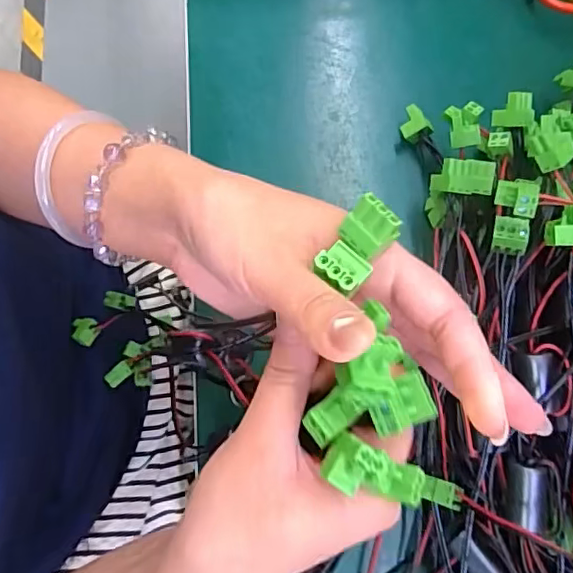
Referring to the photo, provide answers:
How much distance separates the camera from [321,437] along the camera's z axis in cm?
18.4

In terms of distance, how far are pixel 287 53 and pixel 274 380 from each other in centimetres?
23.7

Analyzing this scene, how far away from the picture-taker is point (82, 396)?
417 millimetres

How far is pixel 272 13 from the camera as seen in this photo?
35.2cm

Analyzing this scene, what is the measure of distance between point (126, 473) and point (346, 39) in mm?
370

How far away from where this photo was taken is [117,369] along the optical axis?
1.312 ft

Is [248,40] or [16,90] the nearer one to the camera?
[16,90]

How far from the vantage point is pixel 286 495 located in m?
0.199

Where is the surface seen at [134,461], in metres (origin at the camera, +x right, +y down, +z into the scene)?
(-0.121, 0.136, 0.471)

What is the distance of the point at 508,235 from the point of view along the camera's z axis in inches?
10.08

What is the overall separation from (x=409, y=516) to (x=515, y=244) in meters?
0.162

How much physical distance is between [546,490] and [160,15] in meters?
1.446

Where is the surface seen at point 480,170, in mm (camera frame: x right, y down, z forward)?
(103, -62, 287)

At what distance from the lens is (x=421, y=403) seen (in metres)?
0.187

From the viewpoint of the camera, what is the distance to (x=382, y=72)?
35.4cm

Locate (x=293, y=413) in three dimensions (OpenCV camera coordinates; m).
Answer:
(0.003, 0.043, 0.202)

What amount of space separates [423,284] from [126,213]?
123mm

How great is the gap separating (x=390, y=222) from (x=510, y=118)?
14.5 cm

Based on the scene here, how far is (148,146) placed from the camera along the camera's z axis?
23.9cm
